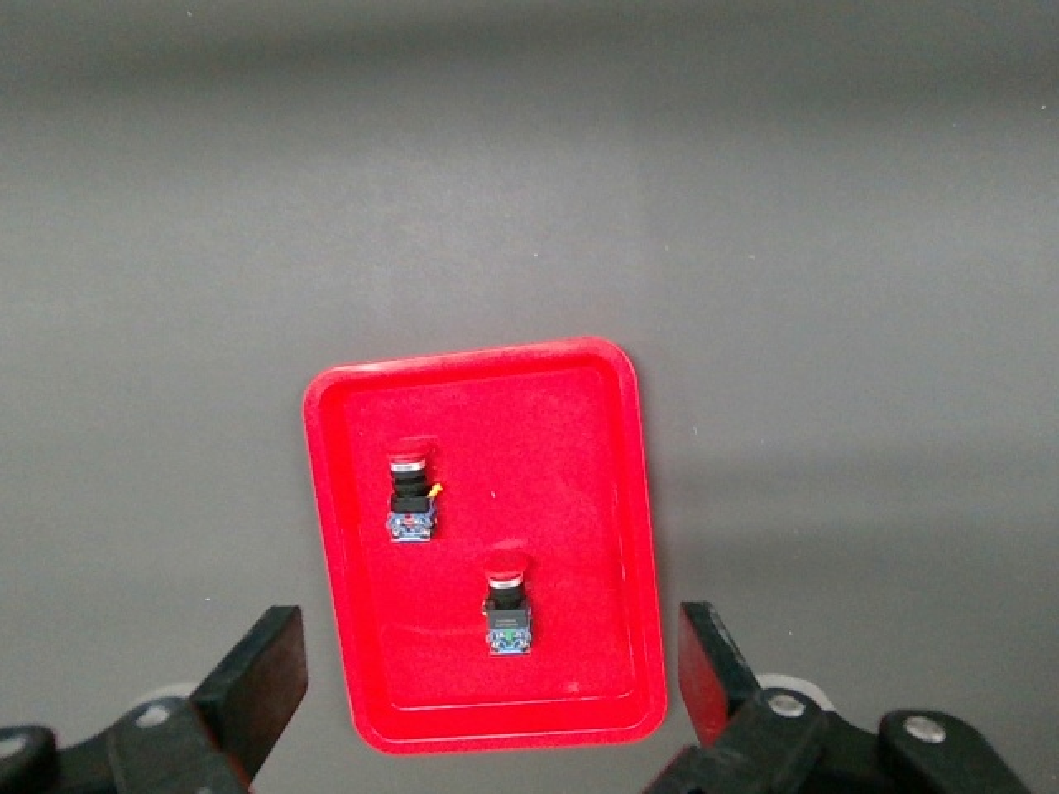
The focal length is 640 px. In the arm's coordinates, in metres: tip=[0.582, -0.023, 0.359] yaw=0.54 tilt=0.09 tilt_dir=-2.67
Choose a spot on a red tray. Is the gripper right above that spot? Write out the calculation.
Red tray: pixel (531, 429)
Spot straight below the gripper: (563, 443)
Offset right in the picture ~ -0.025 m
Offset up in the picture ~ 0.013 m
Picture right, in the arm's axes = (cos(yaw), sin(yaw)) = (cos(0.54), sin(0.54)) = (0.858, 0.514)
Picture up, in the arm's axes = (-sin(yaw), cos(yaw)) = (-0.514, 0.858)
Move = offset right * picture right + offset up * picture up = -0.025 * (0.858, 0.514) + 0.013 * (-0.514, 0.858) = (-0.028, -0.002) m
Goal = tip + move = (0.582, -0.023) + (-0.028, -0.002) = (0.554, -0.025) m
Distance to move = sqrt((-0.028)**2 + (-0.002)**2) = 0.028 m
Lined up (within 0.02 m)? 0.028 >= 0.02, so no
